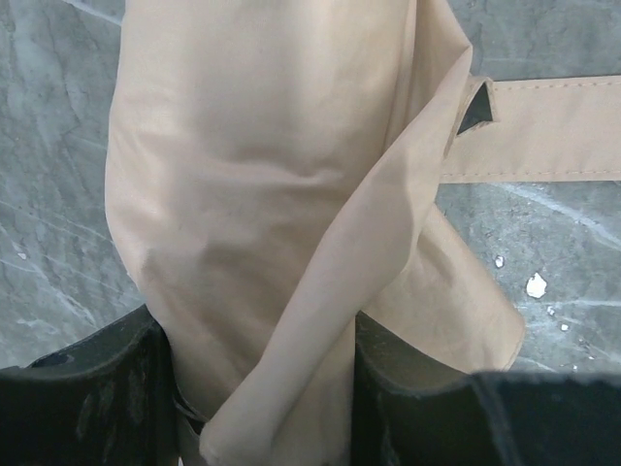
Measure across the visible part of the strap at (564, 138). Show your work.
True span ≈ 3.0 cm
Edge pixels: (563, 78), (565, 180)
Span in pixels = √((565 - 563)² + (180 - 78)²) = 102 px
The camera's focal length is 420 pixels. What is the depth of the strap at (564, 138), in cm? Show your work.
Distance = focal length × true span / span in pixels = 420 × 3.0 / 102 = 12.4 cm
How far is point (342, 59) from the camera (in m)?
0.086
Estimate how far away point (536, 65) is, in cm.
12.2
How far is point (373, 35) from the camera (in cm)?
9.0
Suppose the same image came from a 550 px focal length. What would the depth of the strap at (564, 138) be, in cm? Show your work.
Distance = focal length × true span / span in pixels = 550 × 3.0 / 102 = 16.2 cm
